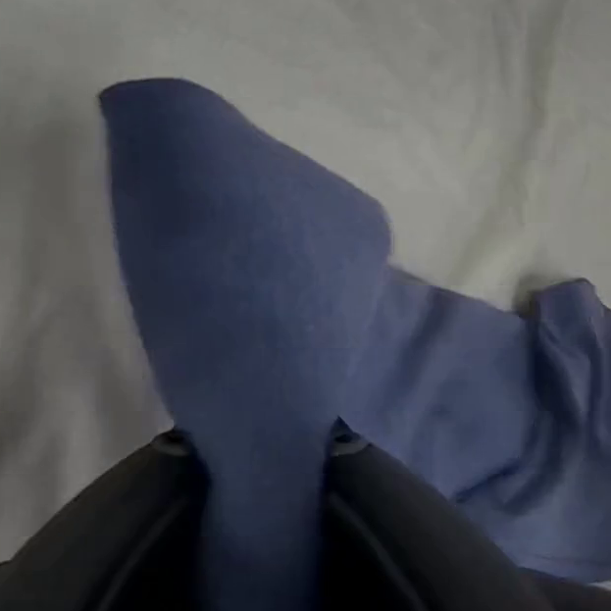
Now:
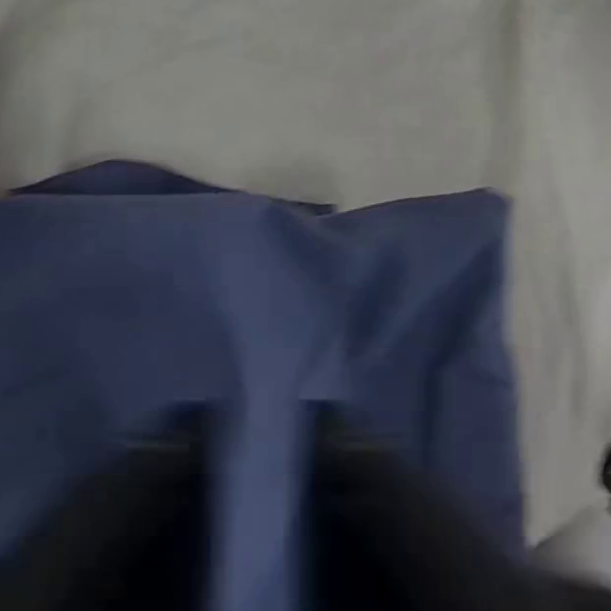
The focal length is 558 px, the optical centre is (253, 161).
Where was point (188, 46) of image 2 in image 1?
[582, 212]
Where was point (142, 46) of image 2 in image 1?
[566, 210]
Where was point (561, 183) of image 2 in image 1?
out of view
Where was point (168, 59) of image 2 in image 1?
[576, 219]
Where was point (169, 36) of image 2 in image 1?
[575, 204]
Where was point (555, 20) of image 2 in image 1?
out of view
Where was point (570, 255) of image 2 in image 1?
out of view
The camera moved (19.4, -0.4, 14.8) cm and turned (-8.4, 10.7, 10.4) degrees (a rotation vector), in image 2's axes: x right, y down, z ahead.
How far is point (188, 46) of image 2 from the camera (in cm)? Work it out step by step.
Match in image 1: (582, 212)
Lens distortion: too large to triangulate
Estimated depth ≈ 24.7 cm
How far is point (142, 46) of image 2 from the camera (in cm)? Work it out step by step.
Match in image 1: (566, 210)
Lens distortion: too large to triangulate
Estimated depth ≈ 23.3 cm
